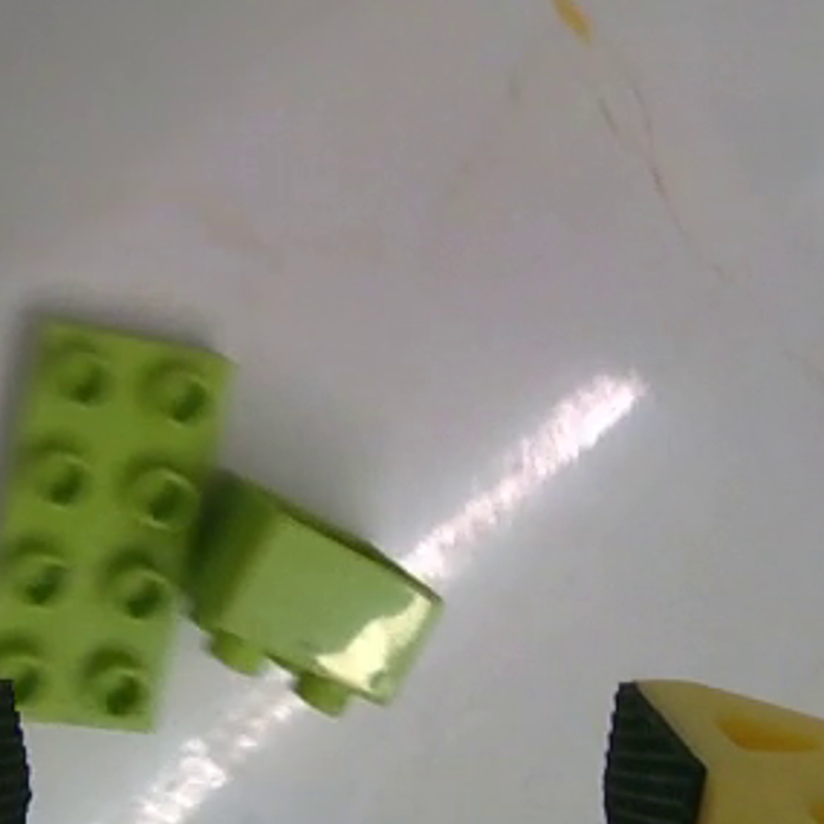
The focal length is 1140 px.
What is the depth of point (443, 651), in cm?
21.1
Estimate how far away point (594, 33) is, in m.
0.212
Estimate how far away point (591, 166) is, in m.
0.214
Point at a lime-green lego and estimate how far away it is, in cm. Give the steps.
Position in the image: (122, 412)
Edges: (52, 720), (138, 336)
Size in pixels = sqrt((138 - 52)^2 + (720 - 336)^2) = 394 px
Physical size ≈ 6.3 cm
Depth = focal length * physical size / size in pixels = 1140 * 6.3 / 394 = 18.2 cm
